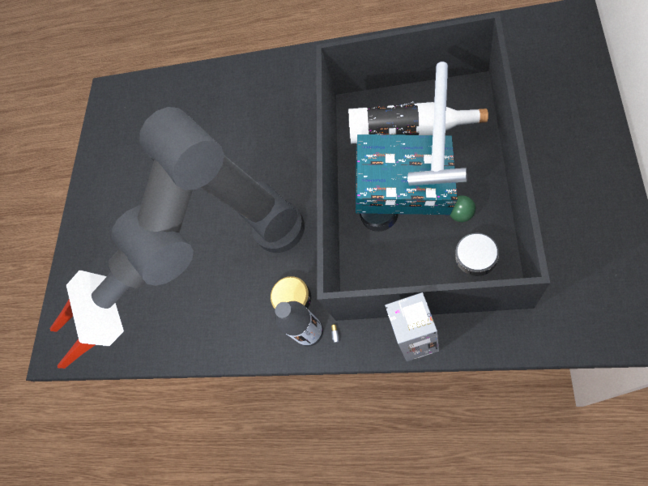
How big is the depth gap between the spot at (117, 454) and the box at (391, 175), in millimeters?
976 millimeters.

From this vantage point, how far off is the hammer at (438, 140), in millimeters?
1006 millimeters.

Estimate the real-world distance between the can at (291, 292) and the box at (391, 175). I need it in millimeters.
326 millimeters.

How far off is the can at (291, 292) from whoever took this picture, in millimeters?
1083 millimeters.

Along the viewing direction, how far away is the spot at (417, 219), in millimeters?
1114 millimeters.

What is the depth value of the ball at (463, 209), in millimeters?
1043 millimeters.

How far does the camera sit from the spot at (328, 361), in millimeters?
1045 millimeters.

